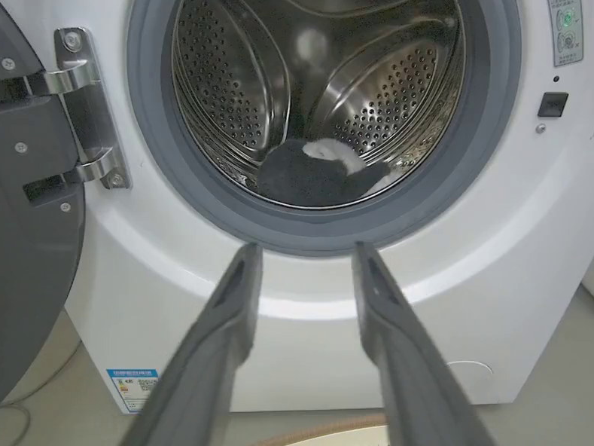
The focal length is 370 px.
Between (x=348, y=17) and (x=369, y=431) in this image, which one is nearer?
(x=369, y=431)

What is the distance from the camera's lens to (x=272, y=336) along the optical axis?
1.517 ft

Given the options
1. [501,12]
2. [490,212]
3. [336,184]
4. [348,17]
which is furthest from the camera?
[348,17]

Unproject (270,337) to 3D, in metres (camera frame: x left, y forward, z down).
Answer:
(0.034, 0.464, 0.144)

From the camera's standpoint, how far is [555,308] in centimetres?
43.8

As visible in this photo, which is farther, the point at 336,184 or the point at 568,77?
the point at 336,184

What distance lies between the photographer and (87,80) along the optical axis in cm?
31.4

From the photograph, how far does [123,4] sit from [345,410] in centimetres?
57.9

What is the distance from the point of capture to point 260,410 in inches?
22.11

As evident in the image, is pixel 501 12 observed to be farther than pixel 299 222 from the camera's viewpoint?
No

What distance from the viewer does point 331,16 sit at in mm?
625

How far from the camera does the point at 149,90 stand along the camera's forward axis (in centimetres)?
32.9

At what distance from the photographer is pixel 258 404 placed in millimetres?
553

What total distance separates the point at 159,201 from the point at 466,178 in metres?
0.313

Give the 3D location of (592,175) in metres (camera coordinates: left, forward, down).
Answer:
(-0.286, 0.341, -0.046)

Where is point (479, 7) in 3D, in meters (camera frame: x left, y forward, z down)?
(-0.146, 0.289, -0.173)

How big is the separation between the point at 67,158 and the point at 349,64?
0.519 meters

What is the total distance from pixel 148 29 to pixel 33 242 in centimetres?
19.6

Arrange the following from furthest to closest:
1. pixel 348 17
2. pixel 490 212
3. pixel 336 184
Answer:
pixel 348 17
pixel 336 184
pixel 490 212

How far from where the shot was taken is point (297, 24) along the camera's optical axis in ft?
2.084

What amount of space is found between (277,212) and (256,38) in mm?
358

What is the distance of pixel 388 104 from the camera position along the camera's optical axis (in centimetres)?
71.3

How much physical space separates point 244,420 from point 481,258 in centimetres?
42.9
